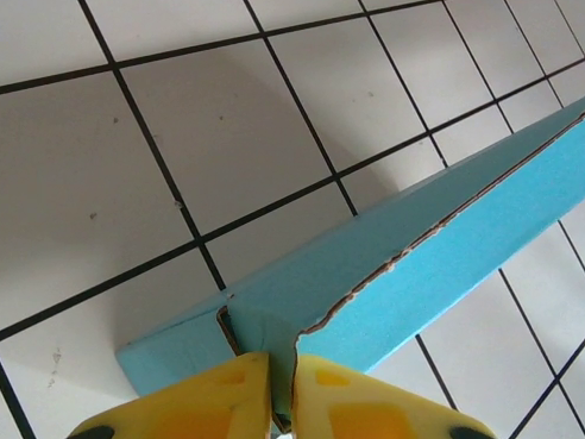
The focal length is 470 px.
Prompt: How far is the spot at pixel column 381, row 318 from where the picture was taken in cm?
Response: I'd estimate 11.2 centimetres.

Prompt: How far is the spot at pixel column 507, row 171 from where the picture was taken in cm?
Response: I'd estimate 14.9 centimetres.

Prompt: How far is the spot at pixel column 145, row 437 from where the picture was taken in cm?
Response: I'd estimate 6.2 centimetres.

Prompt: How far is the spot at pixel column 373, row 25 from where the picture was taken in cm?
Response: I'd estimate 34.8 centimetres.

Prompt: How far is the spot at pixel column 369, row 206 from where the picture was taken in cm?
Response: I'd estimate 29.8 centimetres.

